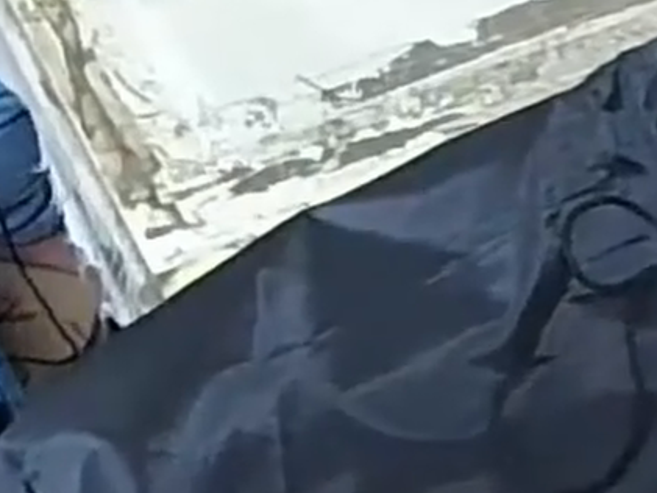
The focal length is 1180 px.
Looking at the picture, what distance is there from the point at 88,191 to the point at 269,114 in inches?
4.34

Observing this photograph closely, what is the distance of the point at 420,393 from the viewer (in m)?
0.511

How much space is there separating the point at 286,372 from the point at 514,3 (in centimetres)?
34.9

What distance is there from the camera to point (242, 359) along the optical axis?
19.35 inches

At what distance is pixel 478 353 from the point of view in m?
0.529

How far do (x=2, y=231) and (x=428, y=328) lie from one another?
810 millimetres

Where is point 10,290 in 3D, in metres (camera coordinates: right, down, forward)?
(-0.378, 0.053, 1.405)

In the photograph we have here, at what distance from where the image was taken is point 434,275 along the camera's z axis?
1.778 feet

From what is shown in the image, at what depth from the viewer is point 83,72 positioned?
69.1 centimetres

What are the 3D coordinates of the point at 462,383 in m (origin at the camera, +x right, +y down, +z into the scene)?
(0.059, 0.060, 0.519)

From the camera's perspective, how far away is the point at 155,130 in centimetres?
66.3

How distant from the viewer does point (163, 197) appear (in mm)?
630

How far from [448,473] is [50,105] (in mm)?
333

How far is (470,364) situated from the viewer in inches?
20.67

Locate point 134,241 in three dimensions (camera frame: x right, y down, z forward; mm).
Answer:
(-100, -3, 611)

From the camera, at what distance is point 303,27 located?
718 millimetres
